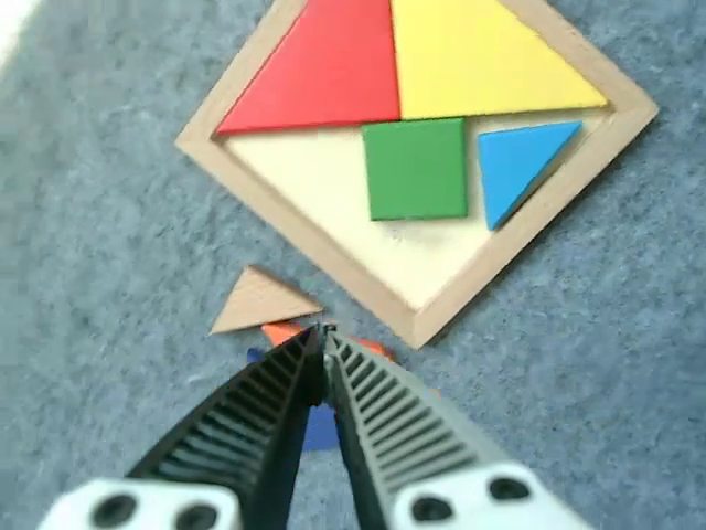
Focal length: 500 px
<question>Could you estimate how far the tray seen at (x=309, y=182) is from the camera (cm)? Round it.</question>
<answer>19</answer>
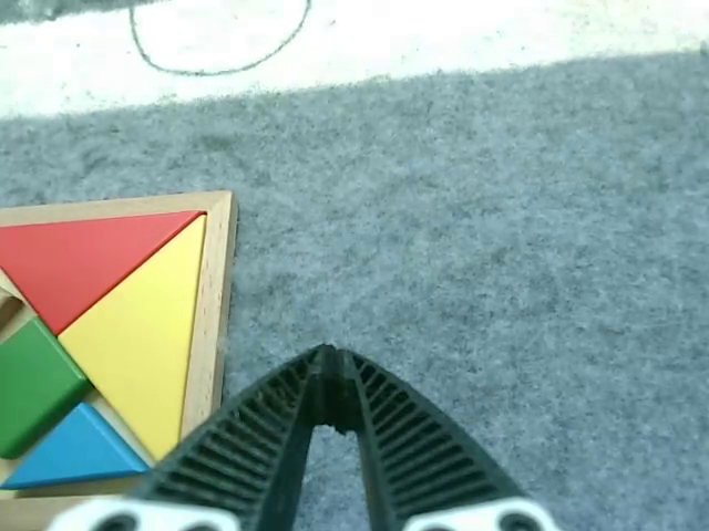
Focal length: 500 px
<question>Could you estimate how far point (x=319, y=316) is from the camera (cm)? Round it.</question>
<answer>18</answer>
